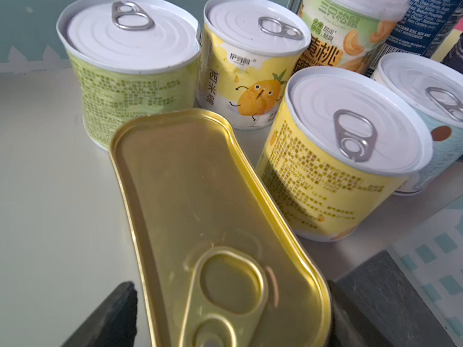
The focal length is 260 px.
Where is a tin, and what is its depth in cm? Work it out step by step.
Position in the image: (226, 251)
Opposite edges: (139, 268), (292, 234)
Size in the image = sqrt((292 - 139)^2 + (268 - 234)^2) = 157 px
Actual size ≈ 5.1 cm
Distance from the camera = focal length * actual size / size in the image = 260 * 5.1 / 157 = 8.4 cm
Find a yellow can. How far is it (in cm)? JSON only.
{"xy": [255, 35], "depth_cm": 16.9}
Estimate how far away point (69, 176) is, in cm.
14.9
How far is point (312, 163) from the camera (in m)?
0.119
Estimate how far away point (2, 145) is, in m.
0.152
